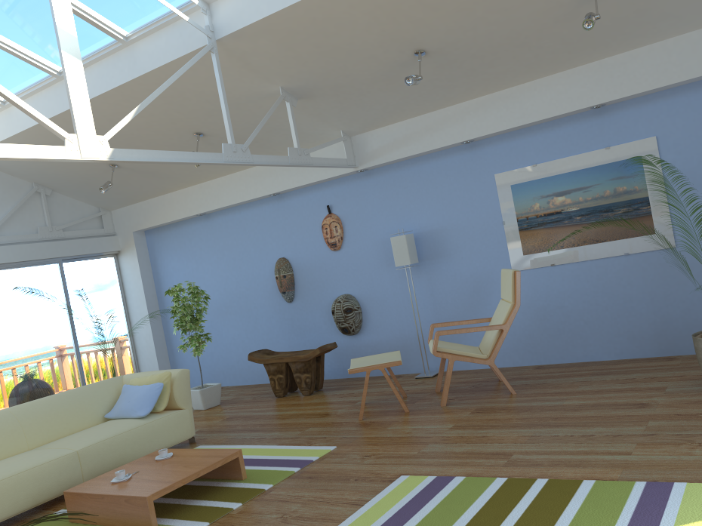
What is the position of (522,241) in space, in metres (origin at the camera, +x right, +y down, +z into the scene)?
(1.61, -0.20, 6.27)

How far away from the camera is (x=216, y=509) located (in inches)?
154

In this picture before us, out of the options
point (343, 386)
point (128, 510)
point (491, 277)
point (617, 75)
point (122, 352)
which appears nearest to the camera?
point (128, 510)

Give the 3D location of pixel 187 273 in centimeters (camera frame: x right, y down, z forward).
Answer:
(-213, 14, 870)

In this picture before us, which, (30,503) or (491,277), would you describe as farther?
(491,277)

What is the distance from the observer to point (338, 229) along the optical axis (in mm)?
7330

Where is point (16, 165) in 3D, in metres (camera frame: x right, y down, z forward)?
(-3.89, -1.13, 7.76)

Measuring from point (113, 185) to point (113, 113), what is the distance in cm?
185

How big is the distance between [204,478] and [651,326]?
3.89 meters

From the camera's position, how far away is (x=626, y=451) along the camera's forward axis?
366cm

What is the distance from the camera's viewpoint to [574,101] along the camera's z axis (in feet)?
18.7

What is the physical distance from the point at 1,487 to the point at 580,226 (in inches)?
195

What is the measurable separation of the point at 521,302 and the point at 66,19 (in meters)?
4.45

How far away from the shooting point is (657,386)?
4.83m

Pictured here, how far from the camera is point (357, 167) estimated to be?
6.93 m

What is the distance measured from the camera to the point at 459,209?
6.59 m

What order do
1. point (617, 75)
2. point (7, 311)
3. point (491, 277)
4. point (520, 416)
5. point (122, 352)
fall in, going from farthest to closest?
1. point (122, 352)
2. point (7, 311)
3. point (491, 277)
4. point (617, 75)
5. point (520, 416)

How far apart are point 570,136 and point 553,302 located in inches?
59.0

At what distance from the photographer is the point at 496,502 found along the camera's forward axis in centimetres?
327

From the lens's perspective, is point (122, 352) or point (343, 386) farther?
point (122, 352)

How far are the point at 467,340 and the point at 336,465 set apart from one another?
2.68m

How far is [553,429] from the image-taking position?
14.1ft

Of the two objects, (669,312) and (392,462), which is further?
(669,312)
